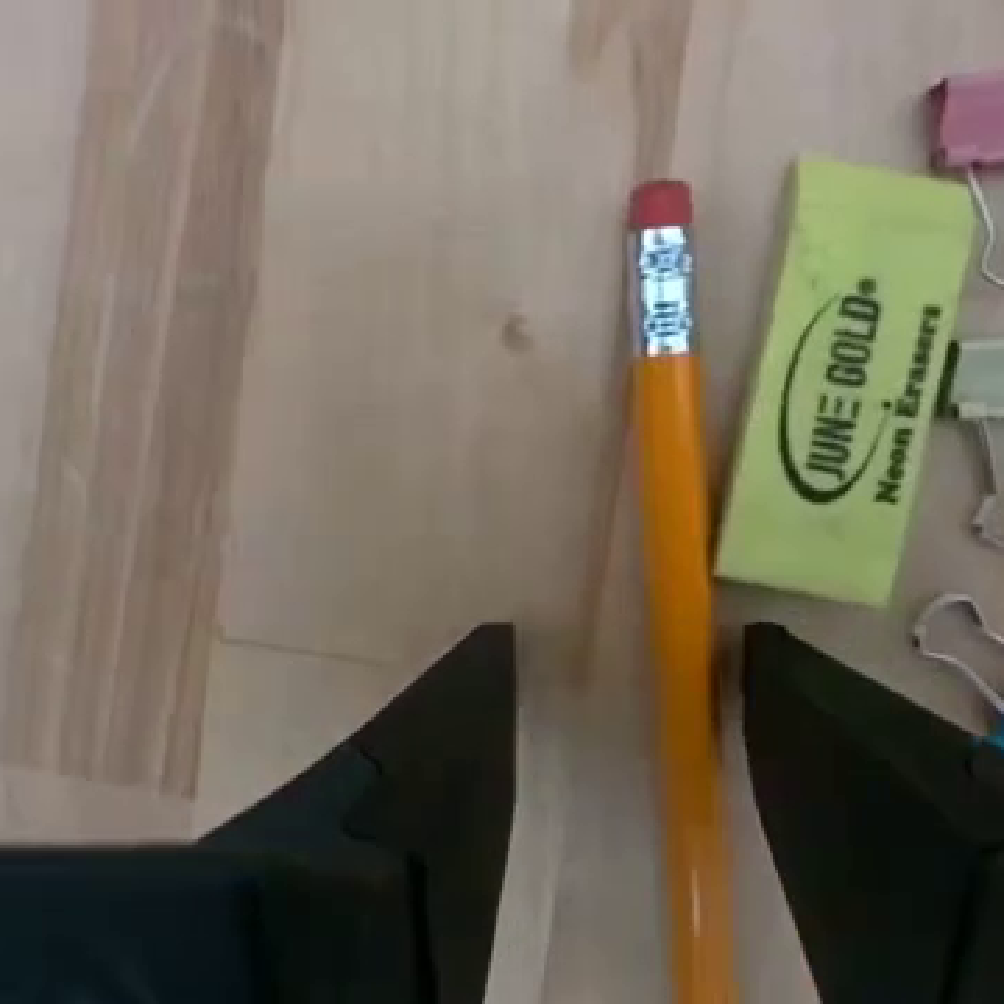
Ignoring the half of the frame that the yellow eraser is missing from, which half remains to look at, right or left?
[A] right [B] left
A
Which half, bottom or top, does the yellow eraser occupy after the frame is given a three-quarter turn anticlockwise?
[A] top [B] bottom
B
